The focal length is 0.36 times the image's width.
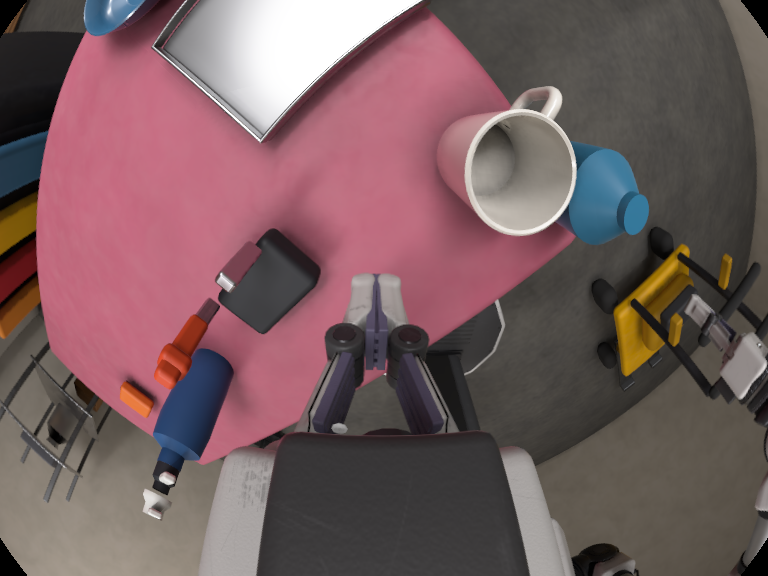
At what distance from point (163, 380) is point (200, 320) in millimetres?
54

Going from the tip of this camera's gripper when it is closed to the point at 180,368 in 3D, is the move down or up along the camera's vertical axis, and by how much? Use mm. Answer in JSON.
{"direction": "down", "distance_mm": 39}

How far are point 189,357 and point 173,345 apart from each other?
1.3cm

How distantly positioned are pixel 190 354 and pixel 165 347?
19 mm

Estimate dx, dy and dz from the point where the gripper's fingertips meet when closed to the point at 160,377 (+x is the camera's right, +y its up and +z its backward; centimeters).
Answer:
(-12.8, -4.3, 1.6)

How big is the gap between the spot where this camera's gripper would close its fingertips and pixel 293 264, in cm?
12.6

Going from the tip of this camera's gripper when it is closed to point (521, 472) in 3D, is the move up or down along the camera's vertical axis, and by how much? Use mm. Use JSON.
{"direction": "down", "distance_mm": 29}

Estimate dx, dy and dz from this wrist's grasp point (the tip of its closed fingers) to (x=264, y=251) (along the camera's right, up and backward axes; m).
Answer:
(-0.099, 0.041, -0.086)

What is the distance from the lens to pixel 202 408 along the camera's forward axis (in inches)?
11.18

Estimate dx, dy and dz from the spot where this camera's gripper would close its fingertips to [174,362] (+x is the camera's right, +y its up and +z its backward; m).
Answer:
(-0.123, -0.035, 0.007)

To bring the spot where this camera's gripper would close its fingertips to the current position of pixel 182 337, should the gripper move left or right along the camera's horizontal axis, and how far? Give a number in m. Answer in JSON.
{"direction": "left", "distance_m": 0.128}

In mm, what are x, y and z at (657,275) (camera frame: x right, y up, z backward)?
(1373, 63, -900)

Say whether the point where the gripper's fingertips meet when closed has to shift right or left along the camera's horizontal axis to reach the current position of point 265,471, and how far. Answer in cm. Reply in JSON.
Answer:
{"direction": "left", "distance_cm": 2.0}

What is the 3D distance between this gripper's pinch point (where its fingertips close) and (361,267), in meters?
0.16

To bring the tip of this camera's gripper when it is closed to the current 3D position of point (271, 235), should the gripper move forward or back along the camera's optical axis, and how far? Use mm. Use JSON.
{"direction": "forward", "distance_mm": 91}

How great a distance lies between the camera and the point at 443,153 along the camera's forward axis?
201mm

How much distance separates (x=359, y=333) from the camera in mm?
101

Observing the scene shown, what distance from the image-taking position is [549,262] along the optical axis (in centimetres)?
115.7

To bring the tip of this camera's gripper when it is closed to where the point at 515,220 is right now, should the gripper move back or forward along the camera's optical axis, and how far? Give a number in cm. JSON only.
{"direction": "forward", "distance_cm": 5.1}

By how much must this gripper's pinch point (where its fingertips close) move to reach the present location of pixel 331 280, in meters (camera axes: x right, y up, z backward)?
(-0.053, 0.018, -0.162)
